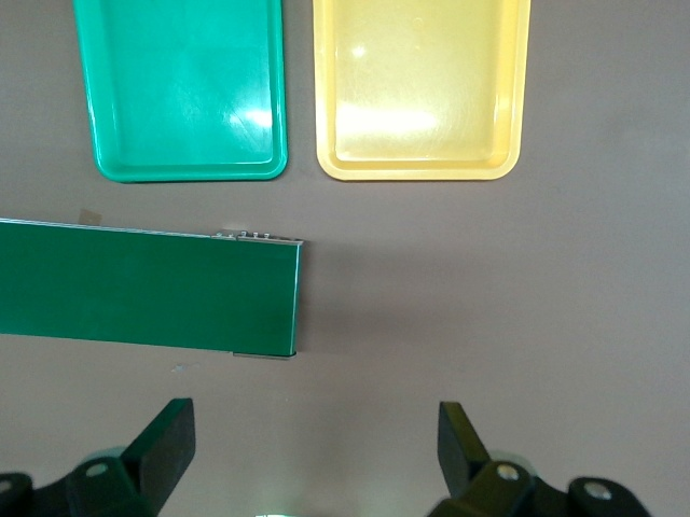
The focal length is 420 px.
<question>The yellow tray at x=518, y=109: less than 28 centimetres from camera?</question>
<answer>No.</answer>
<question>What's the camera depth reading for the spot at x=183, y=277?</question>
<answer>52.7 centimetres.</answer>
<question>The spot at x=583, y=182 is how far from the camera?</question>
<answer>Approximately 57.5 centimetres.</answer>
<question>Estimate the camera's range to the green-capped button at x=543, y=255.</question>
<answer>I can't answer that: there isn't a green-capped button in the photo.</answer>
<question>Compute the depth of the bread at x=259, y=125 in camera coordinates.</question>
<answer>The camera can't see the bread from here.</answer>
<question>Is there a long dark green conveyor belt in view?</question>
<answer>Yes.</answer>
